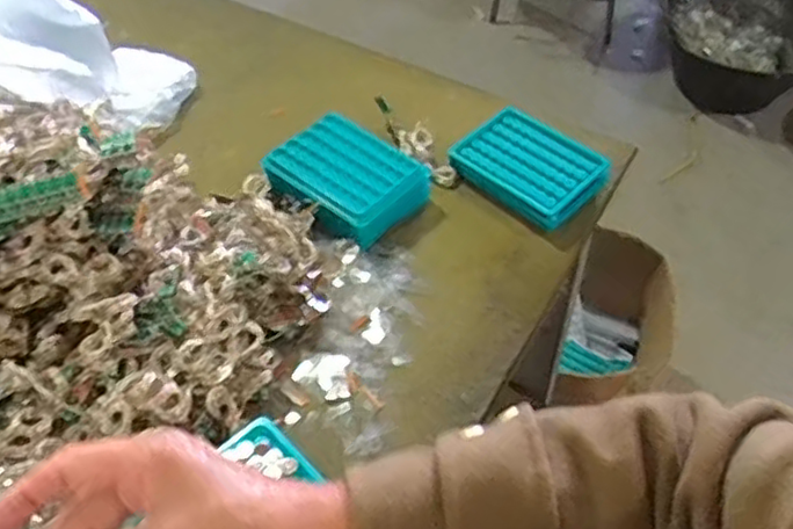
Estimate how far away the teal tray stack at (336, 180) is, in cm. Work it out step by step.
Edge pixels: (295, 134), (405, 221)
Physical size ≈ 13.1 cm
Size in the image = √((405 − 295)² + (221 − 134)²) = 140 px
Focal length ≈ 740 px
Depth = focal length × physical size / size in the image = 740 × 13.1 / 140 = 69.2 cm
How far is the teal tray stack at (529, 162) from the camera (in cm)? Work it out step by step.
Edge pixels: (475, 129), (589, 203)
Physical size ≈ 13.3 cm
Size in the image = √((589 − 475)² + (203 − 129)²) = 136 px
Depth = focal length × physical size / size in the image = 740 × 13.3 / 136 = 72.4 cm
